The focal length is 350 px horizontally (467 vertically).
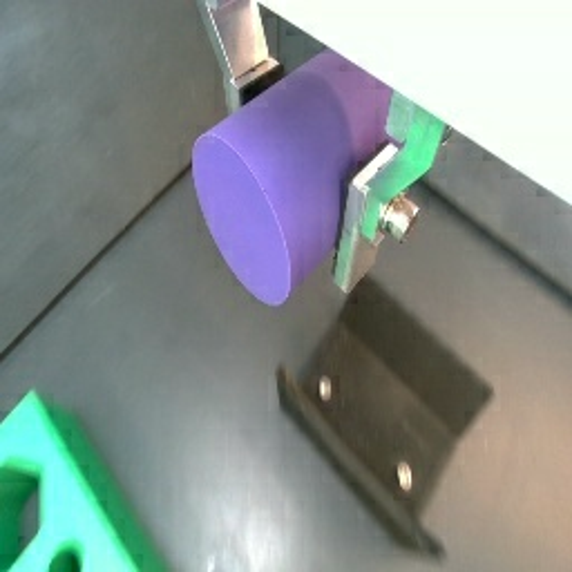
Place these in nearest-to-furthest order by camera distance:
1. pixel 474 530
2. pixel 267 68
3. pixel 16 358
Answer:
pixel 267 68
pixel 474 530
pixel 16 358

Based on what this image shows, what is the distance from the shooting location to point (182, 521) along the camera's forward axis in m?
0.27

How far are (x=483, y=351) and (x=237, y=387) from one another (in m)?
0.21

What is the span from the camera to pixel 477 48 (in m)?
0.06

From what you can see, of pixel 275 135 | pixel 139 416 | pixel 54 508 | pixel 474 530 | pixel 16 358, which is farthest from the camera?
pixel 16 358

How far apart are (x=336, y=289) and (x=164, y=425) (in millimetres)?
175

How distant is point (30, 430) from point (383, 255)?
307 mm

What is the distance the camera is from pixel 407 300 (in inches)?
12.63

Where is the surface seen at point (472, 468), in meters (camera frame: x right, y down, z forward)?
(0.150, 0.105, 0.270)

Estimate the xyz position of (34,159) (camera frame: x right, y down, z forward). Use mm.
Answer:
(-216, -85, 306)

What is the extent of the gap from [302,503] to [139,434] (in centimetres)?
13.9

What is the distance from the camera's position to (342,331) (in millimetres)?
305

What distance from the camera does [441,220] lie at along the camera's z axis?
13.76 inches

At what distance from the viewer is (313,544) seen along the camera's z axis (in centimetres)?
25.7

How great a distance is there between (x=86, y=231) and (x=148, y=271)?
2.57 inches

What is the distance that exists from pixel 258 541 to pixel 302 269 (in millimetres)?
203

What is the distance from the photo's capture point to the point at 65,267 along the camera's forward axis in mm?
329

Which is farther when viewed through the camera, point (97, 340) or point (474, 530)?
point (97, 340)

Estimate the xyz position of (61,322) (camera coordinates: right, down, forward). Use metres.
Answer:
(-0.205, 0.024, 0.326)

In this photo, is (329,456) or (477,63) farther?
(329,456)

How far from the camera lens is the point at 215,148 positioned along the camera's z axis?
0.12 metres

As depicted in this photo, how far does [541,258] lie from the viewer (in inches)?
12.33

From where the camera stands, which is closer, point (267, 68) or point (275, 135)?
point (275, 135)
